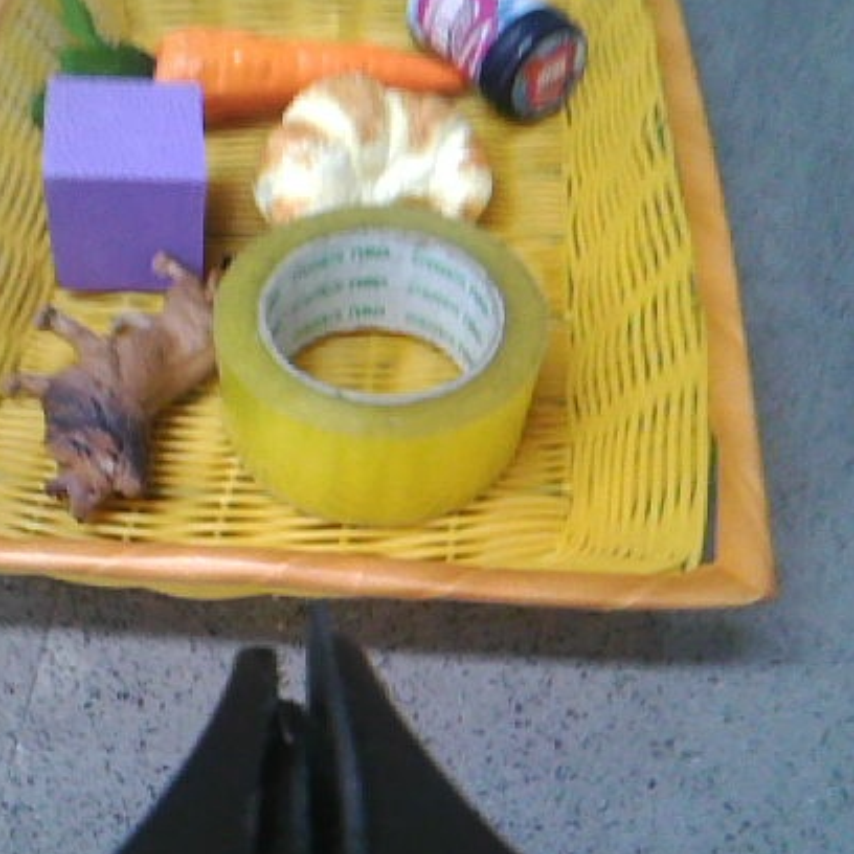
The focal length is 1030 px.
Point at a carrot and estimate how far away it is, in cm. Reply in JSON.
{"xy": [250, 72], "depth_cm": 45.9}
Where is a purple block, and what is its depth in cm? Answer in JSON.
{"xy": [124, 139], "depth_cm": 39.0}
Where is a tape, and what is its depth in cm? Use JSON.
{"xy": [352, 455], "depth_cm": 31.6}
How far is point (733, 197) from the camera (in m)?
0.457
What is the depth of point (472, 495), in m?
0.342
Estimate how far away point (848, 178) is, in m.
0.464
